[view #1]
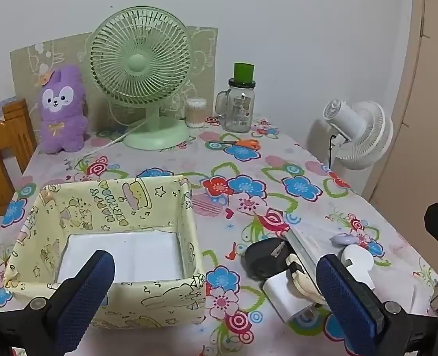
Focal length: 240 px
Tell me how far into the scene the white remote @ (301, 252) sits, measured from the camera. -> around 28.2 centimetres
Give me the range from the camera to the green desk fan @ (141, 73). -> around 40.6 centimetres
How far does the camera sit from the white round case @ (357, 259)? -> around 29.5 centimetres
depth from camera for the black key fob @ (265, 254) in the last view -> around 29.8 centimetres
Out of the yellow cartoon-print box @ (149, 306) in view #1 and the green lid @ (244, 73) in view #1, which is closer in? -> the yellow cartoon-print box
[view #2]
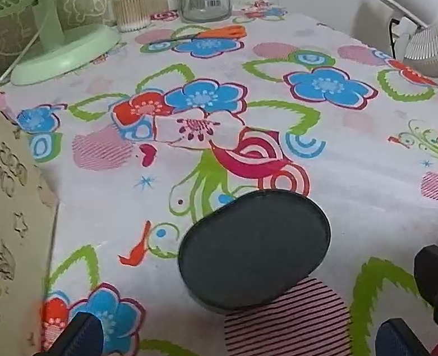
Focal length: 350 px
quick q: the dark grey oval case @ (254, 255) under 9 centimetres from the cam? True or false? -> false
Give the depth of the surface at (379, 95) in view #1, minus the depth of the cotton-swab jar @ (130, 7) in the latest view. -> 50.8 centimetres
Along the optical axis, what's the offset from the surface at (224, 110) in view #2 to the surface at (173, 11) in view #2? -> around 28.0 centimetres
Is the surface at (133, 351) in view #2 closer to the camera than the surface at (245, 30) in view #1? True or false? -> true
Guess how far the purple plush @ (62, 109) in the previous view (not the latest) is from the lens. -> around 47.3 centimetres
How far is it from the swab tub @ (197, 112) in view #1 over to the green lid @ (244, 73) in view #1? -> around 17.0 centimetres
